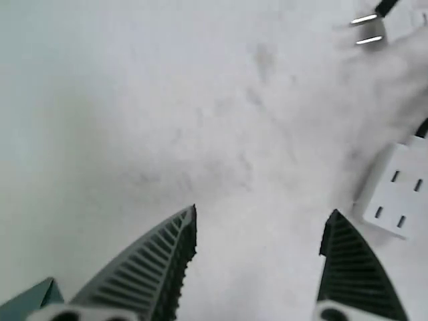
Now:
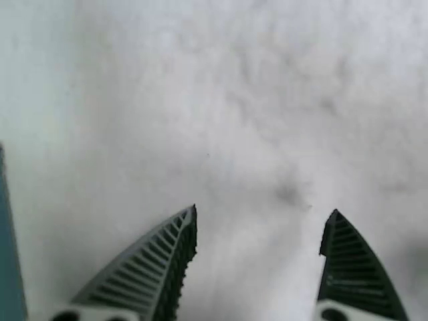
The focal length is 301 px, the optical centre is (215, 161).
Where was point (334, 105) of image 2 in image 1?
[247, 187]
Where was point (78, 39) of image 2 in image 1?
[76, 199]
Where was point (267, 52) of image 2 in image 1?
[195, 168]
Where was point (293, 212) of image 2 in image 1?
[252, 262]
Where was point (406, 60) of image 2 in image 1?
[276, 146]
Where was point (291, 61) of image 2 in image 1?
[211, 169]
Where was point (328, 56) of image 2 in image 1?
[231, 159]
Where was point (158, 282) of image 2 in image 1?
on the gripper
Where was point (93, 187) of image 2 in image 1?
hidden
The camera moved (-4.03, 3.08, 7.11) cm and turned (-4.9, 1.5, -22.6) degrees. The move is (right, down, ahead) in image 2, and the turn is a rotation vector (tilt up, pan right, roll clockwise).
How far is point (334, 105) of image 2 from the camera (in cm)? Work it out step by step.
Same point in image 1: (247, 187)
Lens distortion: small
Without the rotation = (247, 187) rotated by (4.9, -1.5, 22.6) degrees = (232, 171)
Parallax in x = 232 - 334 = -102 px
Pixels from centre = 232 - 215 = 17 px
Depth = (focal length * move right - pixels from centre * move ahead) / parallax = (301 * (-4.03) - 17 * 7.11) / (-102) = (-1213.03 - 120.87) / (-102) = -1333.9 / (-102) = 13.1 cm
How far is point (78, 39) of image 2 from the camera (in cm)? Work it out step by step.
Same point in image 1: (76, 199)
Lens distortion: small
Without the rotation = (76, 199) rotated by (4.9, -1.5, 22.6) degrees = (67, 116)
Parallax in y = 116 - 39 = 77 px
Pixels from centre = 116 - 161 = -45 px
Depth = (focal length * move down - pixels from centre * move ahead) / parallax = (301 * 3.08 - (-45) * 7.11) / 77 = (927.08 - (-319.95)) / 77 = 1247.03 / 77 = 16.2 cm
